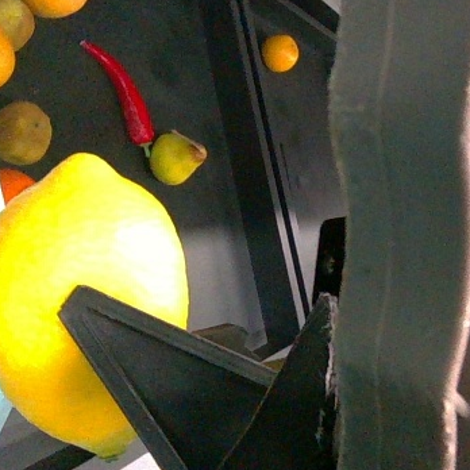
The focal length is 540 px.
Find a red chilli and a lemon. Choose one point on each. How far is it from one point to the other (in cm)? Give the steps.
Red chilli: at (137, 116), depth ≈ 70.7 cm
Lemon: at (85, 227), depth ≈ 13.9 cm
Gap in the image plane ≈ 20.3 cm
Depth gap = 70.7 - 13.9 = 56.8 cm
Total distance = sqrt(gap in the image plane^2 + depth gap^2) = sqrt(20.3^2 + 56.8^2) = 60.3 cm
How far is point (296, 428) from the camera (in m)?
0.066
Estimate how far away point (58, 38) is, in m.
0.641
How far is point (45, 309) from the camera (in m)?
0.131
